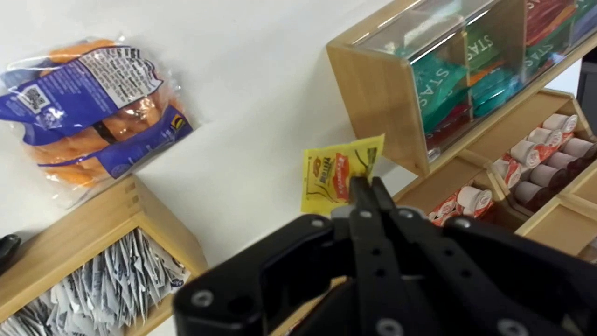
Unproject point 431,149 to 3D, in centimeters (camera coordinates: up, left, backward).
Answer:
(1.6, -10.5, -27.6)

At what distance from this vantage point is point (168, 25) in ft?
0.77

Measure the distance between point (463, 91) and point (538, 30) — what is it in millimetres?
92

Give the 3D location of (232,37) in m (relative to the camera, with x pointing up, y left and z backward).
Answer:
(0.100, 0.052, -0.259)

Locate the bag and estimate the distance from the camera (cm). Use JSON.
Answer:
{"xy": [98, 107], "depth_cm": 21.0}

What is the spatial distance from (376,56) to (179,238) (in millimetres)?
201

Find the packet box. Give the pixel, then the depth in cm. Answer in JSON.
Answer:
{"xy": [70, 245], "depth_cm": 22.2}

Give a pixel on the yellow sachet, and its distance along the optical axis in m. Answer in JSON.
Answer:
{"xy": [326, 177], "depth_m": 0.176}

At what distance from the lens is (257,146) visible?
1.016 ft

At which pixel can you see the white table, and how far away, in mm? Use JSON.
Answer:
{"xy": [242, 102], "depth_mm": 285}

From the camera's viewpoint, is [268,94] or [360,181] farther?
[268,94]

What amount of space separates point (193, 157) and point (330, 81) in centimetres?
14.1

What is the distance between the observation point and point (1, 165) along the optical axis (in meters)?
0.22

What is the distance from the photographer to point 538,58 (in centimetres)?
30.4

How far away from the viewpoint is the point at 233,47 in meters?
0.26

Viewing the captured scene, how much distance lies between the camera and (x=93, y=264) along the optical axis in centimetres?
22.5

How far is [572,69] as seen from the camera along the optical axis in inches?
19.66

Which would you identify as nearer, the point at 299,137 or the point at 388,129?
the point at 388,129

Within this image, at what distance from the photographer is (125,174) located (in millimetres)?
251

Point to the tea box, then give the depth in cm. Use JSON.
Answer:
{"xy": [378, 102], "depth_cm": 27.8}

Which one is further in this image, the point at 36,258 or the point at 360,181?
the point at 36,258

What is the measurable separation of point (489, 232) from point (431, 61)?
16.4cm
